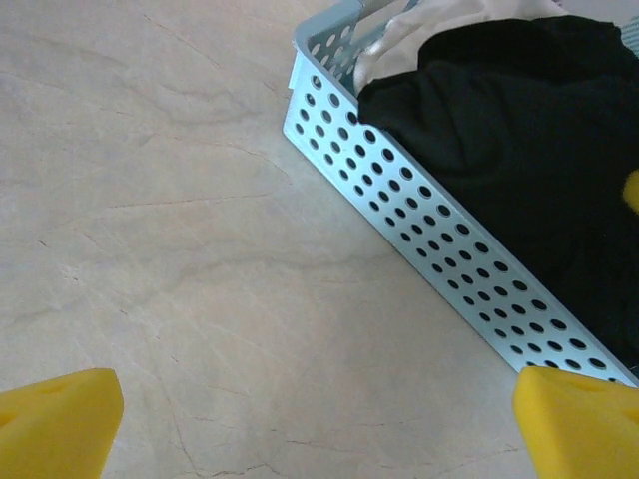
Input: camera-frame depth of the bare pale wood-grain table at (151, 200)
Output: The depth is 245 millimeters.
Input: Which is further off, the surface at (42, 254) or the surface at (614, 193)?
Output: the surface at (42, 254)
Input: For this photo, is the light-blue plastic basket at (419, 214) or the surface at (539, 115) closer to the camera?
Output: The surface at (539, 115), it seems.
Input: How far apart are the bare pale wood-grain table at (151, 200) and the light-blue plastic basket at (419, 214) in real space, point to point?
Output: Close to 166 millimeters.
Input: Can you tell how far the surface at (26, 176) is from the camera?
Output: Depth: 228 millimeters.
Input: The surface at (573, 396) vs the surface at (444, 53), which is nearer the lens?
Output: I'd say the surface at (573, 396).
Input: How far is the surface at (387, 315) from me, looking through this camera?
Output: Around 265 millimeters.
